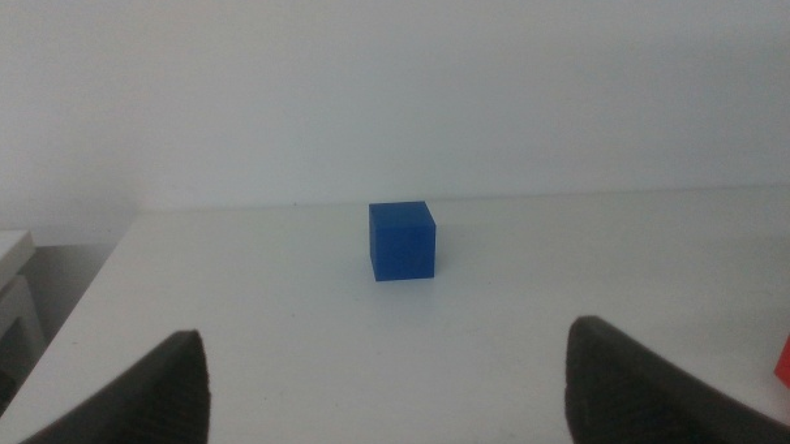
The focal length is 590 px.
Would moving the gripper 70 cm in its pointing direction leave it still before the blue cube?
No
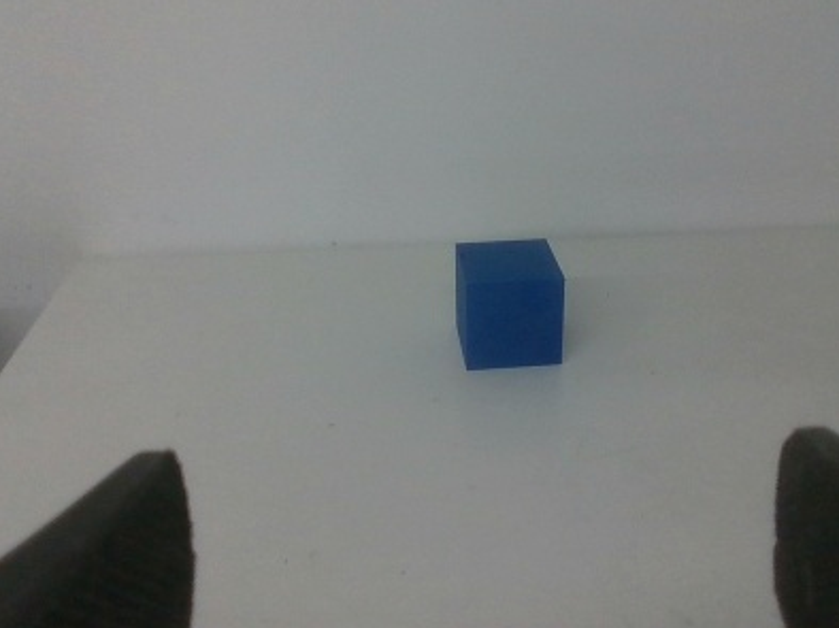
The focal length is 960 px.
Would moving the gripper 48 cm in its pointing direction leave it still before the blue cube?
No
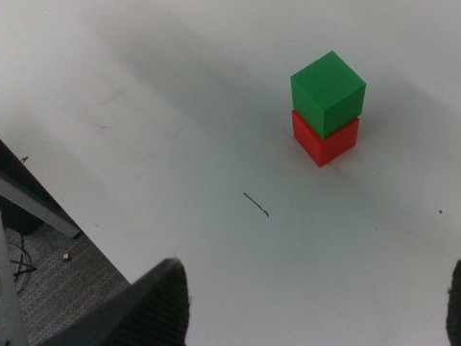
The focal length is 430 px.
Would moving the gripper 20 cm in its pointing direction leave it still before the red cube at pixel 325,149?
Yes
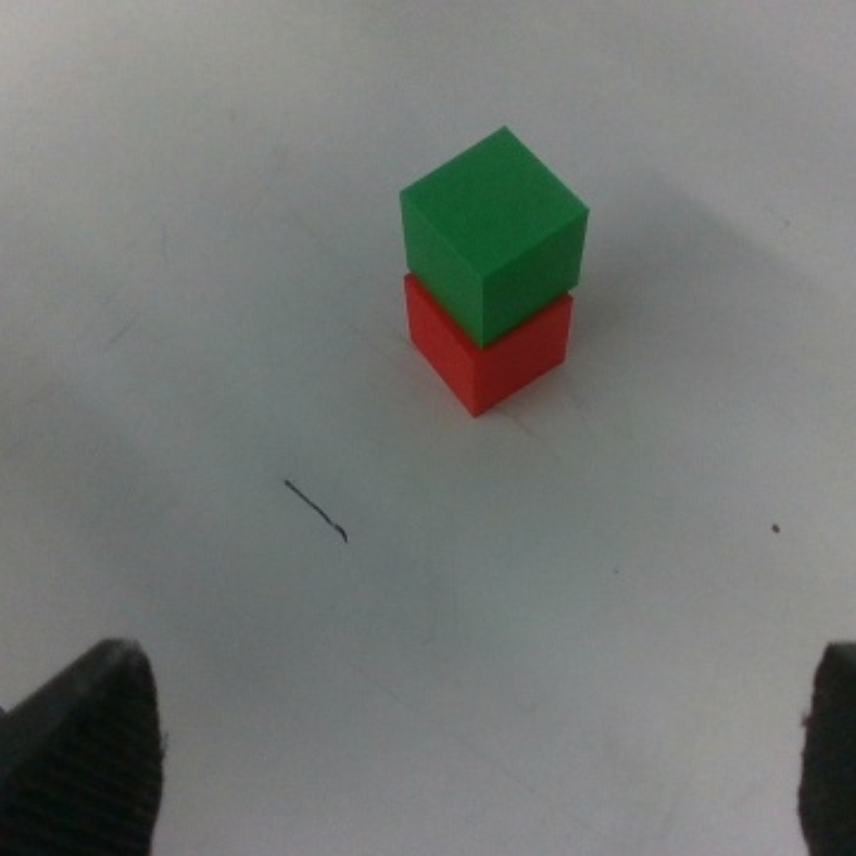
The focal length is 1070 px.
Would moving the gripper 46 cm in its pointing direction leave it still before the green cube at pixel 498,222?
No
